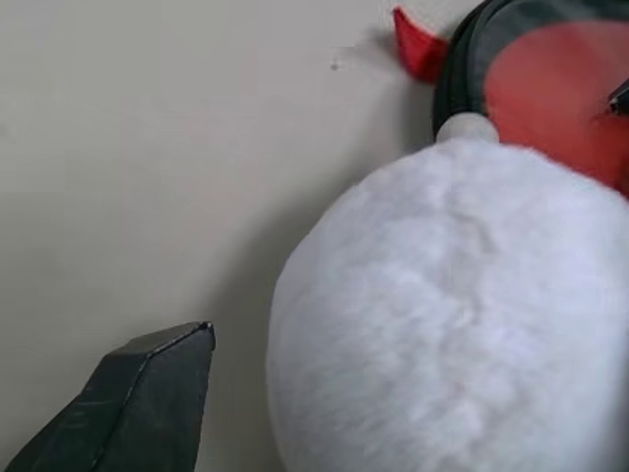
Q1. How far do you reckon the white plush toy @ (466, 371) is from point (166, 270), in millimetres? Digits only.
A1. 82

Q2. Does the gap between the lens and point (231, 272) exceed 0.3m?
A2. nope

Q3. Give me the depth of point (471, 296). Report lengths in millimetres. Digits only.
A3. 82

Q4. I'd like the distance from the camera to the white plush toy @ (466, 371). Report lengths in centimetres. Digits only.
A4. 7.6

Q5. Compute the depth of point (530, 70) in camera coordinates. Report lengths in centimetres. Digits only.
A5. 18.4

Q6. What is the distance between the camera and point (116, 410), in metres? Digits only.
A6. 0.068

